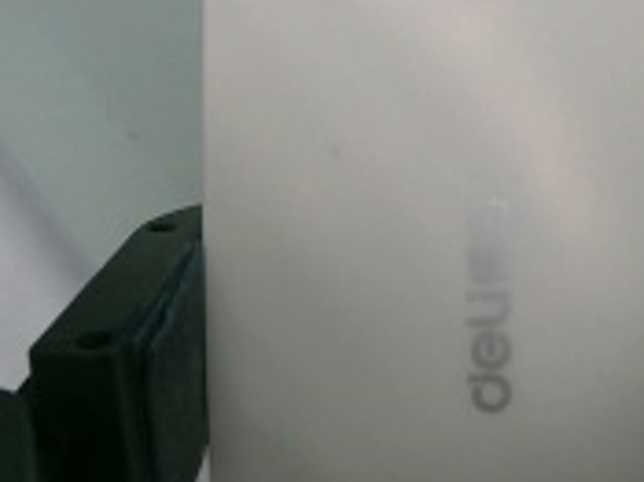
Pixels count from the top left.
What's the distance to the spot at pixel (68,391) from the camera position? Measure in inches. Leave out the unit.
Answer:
2.8
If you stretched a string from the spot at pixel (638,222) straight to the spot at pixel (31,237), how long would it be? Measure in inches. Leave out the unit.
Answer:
7.3
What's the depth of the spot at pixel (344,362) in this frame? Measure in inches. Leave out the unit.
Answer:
3.4
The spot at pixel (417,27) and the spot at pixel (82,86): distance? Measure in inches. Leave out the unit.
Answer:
6.3
